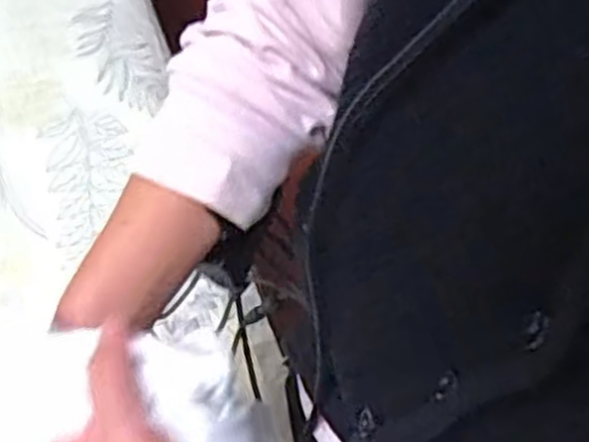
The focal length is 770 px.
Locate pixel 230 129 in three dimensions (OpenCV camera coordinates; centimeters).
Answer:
(-3.4, -4.8, 40.0)

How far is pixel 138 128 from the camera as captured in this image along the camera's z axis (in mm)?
961

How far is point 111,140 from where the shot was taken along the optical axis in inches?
37.27

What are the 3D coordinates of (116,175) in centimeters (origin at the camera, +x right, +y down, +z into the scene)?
(-21.9, -5.5, 93.0)

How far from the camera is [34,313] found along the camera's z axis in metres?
0.84

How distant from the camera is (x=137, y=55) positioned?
1015 mm

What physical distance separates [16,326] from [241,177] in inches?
20.75

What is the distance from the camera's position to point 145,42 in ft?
3.38

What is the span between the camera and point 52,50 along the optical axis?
1.00 metres

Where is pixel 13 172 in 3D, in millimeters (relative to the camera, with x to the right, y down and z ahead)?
(-349, -58, 923)

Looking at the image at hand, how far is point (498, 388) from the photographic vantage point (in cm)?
28.6

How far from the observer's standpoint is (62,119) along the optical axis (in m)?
0.96

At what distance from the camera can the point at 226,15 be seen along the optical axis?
417 millimetres

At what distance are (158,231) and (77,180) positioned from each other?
0.56m
